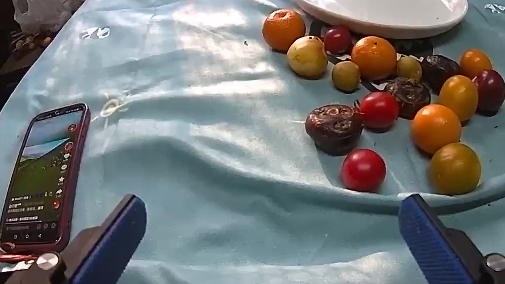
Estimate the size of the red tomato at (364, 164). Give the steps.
Physical size ≈ 2.9 cm
Edges: (359, 192), (368, 148)
Size in pixels = √((368 − 359)² + (192 − 148)²) = 45 px
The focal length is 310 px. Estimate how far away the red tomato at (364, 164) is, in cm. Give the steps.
Distance = focal length × physical size / size in pixels = 310 × 2.9 / 45 = 20.0 cm
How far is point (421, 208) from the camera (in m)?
0.096
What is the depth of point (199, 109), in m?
0.271
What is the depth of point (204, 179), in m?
0.216
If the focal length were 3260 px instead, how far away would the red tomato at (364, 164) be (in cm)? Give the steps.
Distance = focal length × physical size / size in pixels = 3260 × 2.9 / 45 = 210.1 cm
